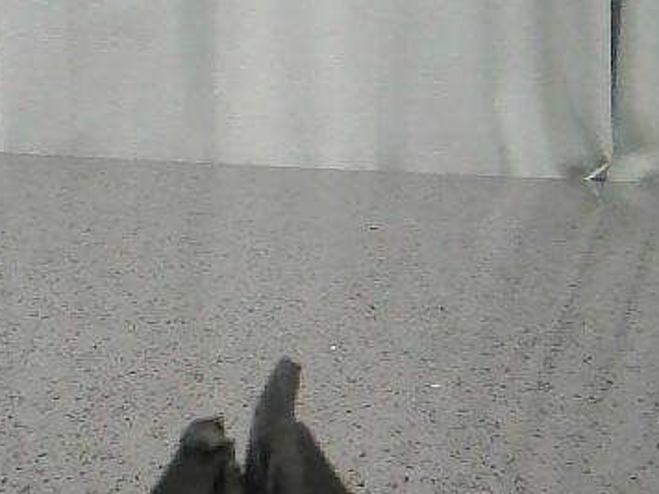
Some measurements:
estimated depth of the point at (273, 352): 41.2 cm
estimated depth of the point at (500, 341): 44.6 cm
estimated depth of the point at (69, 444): 32.1 cm
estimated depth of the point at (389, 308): 48.0 cm
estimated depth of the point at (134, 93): 76.6 cm
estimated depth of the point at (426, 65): 77.9 cm
